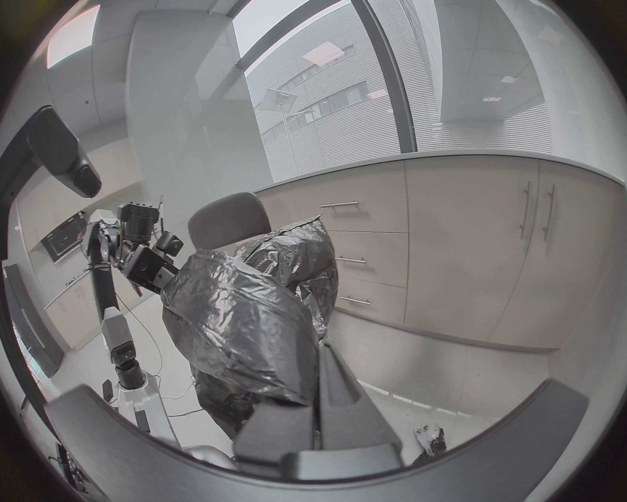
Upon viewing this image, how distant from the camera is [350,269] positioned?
0.716 m

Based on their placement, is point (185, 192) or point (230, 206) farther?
point (185, 192)

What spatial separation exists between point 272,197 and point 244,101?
122.2 centimetres

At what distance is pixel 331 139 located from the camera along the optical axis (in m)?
0.967

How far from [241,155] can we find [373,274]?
4.460 ft

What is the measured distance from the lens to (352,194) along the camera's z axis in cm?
53.8

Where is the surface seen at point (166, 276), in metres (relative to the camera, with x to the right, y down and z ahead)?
(-0.203, 0.035, 0.186)

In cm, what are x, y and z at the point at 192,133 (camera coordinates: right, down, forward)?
(-99.9, -97.1, 103.2)

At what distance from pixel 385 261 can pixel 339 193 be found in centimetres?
29.5

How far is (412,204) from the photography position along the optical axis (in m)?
0.433

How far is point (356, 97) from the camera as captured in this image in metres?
0.700

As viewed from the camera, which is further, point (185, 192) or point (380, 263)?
point (185, 192)

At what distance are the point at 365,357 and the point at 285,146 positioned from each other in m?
1.508

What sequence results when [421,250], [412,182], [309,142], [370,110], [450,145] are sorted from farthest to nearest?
[309,142]
[370,110]
[450,145]
[421,250]
[412,182]

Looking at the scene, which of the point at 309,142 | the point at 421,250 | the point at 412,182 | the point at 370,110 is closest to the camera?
the point at 412,182

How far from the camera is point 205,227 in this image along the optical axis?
678mm

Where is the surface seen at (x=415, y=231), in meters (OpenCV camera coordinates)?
(0.311, -0.060, 0.465)

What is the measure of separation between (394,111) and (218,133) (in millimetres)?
1320

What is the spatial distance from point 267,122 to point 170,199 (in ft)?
3.335

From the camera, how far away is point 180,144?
3.322ft

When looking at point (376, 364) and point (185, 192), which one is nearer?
point (376, 364)

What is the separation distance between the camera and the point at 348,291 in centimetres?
79.0

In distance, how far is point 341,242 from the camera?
0.673m
